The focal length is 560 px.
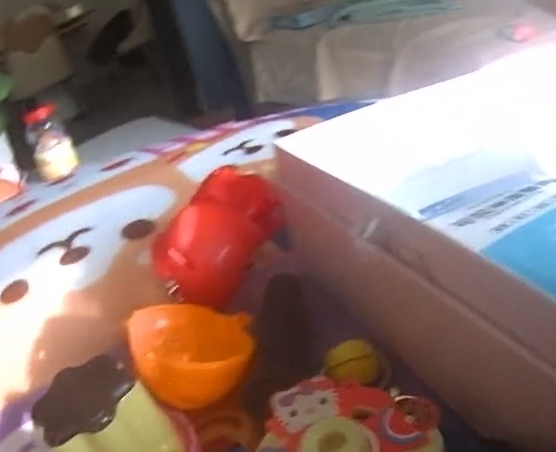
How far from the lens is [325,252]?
0.724 ft

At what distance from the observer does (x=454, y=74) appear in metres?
1.057

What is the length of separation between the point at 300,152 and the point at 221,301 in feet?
0.237

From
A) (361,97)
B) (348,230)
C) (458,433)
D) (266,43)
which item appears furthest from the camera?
(266,43)

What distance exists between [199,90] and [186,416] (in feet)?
6.551

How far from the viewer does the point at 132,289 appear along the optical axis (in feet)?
0.930

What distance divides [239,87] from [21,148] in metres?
1.091

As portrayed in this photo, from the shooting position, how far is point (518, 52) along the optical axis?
3.095 ft

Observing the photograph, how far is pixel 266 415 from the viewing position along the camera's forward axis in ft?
0.628

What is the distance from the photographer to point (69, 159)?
106.3cm

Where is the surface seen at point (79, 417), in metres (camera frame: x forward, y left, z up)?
(0.159, 0.063, -0.057)

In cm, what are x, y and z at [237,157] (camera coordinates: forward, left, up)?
(40.3, 3.0, 5.0)

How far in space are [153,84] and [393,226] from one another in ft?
11.640

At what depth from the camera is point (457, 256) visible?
0.445 ft

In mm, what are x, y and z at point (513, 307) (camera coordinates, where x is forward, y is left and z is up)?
(120, -54, -18)

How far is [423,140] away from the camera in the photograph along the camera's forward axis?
0.839ft

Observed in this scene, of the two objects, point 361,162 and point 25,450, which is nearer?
point 25,450

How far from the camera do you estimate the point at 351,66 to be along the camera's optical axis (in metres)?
1.365

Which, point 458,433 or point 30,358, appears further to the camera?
point 30,358

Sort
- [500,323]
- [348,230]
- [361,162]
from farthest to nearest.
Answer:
[361,162] → [348,230] → [500,323]

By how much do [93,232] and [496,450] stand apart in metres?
0.283

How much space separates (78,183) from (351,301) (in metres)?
0.308

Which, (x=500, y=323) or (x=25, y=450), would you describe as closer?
(x=500, y=323)
